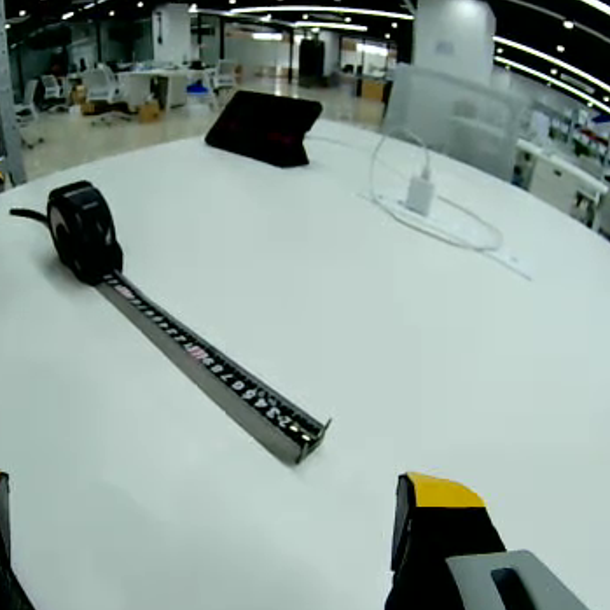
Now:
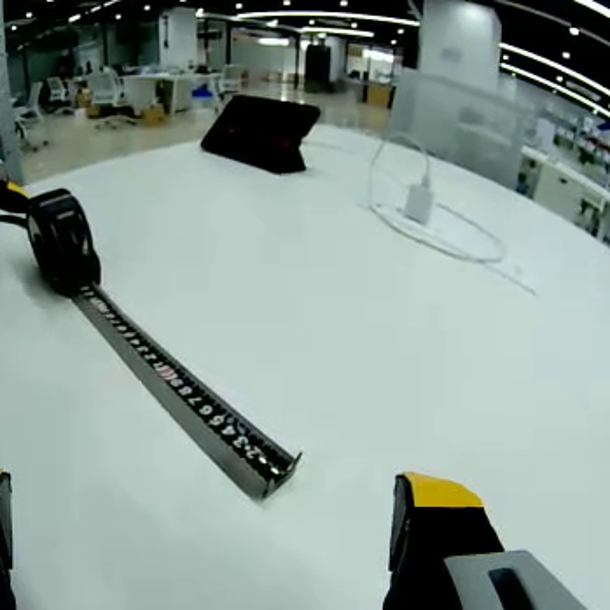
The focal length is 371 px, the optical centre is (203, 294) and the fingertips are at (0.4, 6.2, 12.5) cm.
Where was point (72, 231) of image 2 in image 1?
[97, 221]
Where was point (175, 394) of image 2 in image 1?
[208, 371]
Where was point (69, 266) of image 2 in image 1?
[91, 256]
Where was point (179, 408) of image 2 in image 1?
[210, 384]
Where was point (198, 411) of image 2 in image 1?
[231, 386]
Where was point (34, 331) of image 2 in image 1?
[57, 319]
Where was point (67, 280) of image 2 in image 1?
[90, 269]
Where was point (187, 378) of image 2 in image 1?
[218, 357]
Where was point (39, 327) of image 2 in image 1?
[62, 316]
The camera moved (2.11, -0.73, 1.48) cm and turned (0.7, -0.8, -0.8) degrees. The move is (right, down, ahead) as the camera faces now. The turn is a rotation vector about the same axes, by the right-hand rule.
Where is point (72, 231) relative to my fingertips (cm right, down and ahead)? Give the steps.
In image 1: (97, 221)
Lens distortion: too large to triangulate
Depth: about 29.8 cm
Right of the camera: about -11.1 cm
Down from the camera: about -5.3 cm
From the fingertips = (right, down, depth) - fingertips = (-11.1, -5.3, 29.8) - (0.4, 6.2, 12.5) = (-11.5, -11.5, 17.3) cm
If I closed now, would that point be between the fingertips? no
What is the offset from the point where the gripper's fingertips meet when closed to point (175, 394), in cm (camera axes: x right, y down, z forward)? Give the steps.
In image 1: (208, 371)
Lens distortion: small
Without the rotation = (208, 371) rotated by (-0.7, 0.8, 0.8) degrees = (212, 376)
Shift in x = 212 - 175 = 37 px
Pixels from centre = 212 - 203 = 9 px
Depth = (focal length * move right - pixels from centre * move ahead) / shift = (371 * 2.11 - 9 * 1.48) / 37 = (782.81 - 13.32) / 37 = 769.49 / 37 = 20.8 cm
Right of the camera: about -1.6 cm
Down from the camera: about 5.8 cm
From the fingertips = (right, down, depth) - fingertips = (-1.6, 5.8, 20.8) - (0.4, 6.2, 12.5) = (-2.0, -0.4, 8.3) cm
If I closed now, would that point be between the fingertips? no
